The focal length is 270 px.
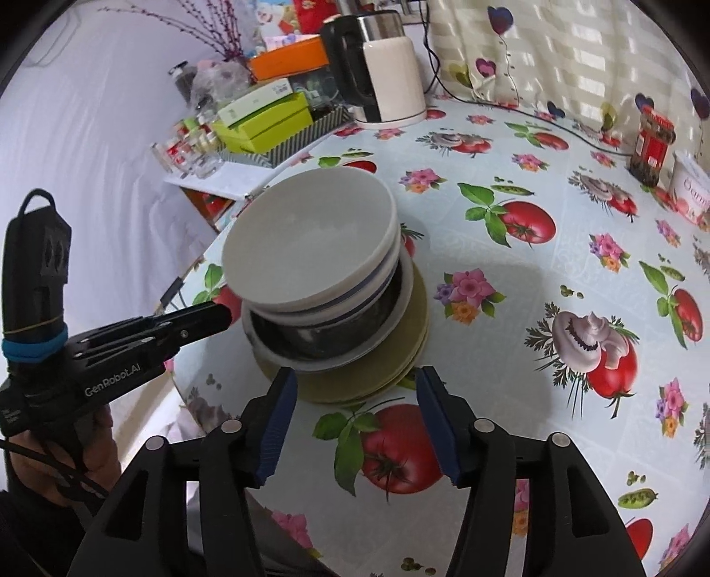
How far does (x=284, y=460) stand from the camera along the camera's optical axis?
0.187 meters

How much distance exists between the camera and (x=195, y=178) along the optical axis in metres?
0.609

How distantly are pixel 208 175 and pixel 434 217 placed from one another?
1.941ft

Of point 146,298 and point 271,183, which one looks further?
point 146,298

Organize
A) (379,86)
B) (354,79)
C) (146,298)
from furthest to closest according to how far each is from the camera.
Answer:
(146,298)
(379,86)
(354,79)

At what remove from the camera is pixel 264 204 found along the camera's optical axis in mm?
177

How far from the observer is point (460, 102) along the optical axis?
1.482ft

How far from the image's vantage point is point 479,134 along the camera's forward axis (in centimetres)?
35.6

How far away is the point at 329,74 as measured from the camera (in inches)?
19.07

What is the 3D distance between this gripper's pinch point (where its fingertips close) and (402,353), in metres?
0.059

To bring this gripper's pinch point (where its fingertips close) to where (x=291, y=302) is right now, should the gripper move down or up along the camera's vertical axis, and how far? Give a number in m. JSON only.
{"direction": "up", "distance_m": 0.036}

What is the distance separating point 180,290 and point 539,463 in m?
0.429

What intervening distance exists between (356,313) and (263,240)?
76mm

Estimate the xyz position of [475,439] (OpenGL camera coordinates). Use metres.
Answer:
(0.039, -0.044, -0.073)

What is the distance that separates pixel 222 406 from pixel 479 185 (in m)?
0.373

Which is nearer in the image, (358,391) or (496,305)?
(358,391)

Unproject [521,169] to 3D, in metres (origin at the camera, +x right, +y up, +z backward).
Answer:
(0.226, 0.179, -0.286)

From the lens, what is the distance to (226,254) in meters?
0.157

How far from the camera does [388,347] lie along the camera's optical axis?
181 millimetres

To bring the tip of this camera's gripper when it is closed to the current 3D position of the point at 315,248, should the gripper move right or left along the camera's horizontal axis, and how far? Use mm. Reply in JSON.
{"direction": "left", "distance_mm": 23}

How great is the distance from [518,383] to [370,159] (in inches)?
14.18

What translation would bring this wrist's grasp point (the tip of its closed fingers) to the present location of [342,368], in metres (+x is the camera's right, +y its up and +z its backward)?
(-0.009, -0.008, -0.050)

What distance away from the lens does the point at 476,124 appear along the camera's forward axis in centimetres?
38.0

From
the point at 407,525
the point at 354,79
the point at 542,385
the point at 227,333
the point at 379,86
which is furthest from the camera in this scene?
the point at 379,86

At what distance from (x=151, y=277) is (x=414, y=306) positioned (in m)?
1.147

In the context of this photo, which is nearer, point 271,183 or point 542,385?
point 542,385

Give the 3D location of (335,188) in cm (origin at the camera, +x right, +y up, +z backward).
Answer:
(-1.2, 7.4, -16.9)
